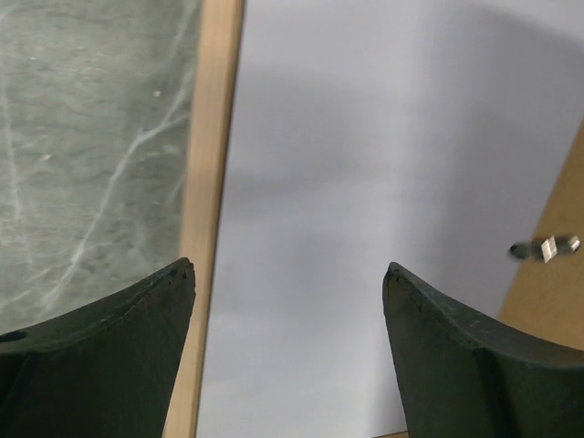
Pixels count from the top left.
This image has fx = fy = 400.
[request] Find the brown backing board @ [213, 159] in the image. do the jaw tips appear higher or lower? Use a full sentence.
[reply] The jaw tips are lower in the image.
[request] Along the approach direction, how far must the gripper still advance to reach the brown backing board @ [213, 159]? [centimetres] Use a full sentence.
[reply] In the pointing direction, the distance still to close between the jaws and the brown backing board @ [213, 159] is 7.0 cm.
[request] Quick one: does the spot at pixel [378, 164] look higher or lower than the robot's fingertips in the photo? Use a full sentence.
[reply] The spot at pixel [378, 164] is higher in the photo.
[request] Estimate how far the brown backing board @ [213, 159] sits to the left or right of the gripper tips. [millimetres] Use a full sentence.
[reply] The left/right displacement of the brown backing board @ [213, 159] relative to the tool tip is 41 mm to the left.
